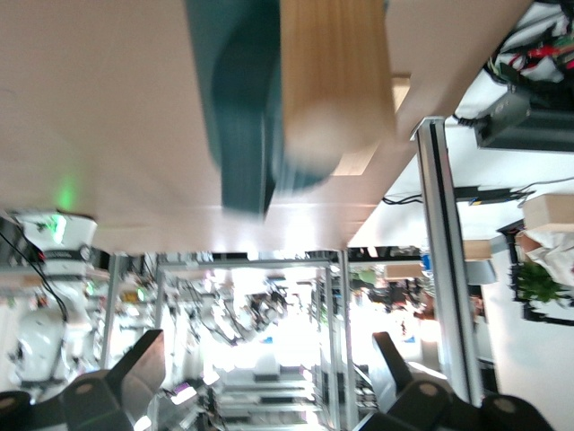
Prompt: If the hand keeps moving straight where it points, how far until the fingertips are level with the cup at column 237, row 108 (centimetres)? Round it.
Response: 5 centimetres from the fingertips.

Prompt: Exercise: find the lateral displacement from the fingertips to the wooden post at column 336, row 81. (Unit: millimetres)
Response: It comes to 24 millimetres to the right.

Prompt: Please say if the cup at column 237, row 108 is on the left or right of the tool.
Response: Should be left.

